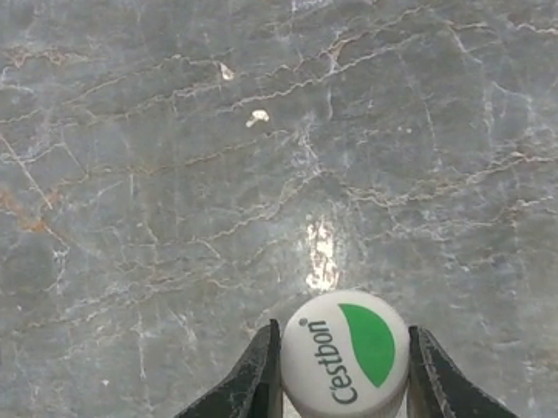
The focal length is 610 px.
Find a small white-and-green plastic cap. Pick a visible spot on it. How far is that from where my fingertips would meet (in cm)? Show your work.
Where the fingertips would meet: pixel (350, 342), depth ≈ 14.9 cm
Small white-and-green plastic cap: pixel (347, 341), depth ≈ 13.0 cm
Forward = object depth - fingertip depth = 13.0 - 14.9 = -1.9 cm
Right of the fingertips ≈ -0.1 cm
Down from the fingertips ≈ -0.3 cm
Straight-line distance = √(forward² + right² + down²) = √((-1.9)² + (-0.1)² + (-0.3)²) = 1.9 cm
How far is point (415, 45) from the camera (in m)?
0.25
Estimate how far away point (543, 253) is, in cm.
24.4
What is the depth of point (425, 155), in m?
0.25
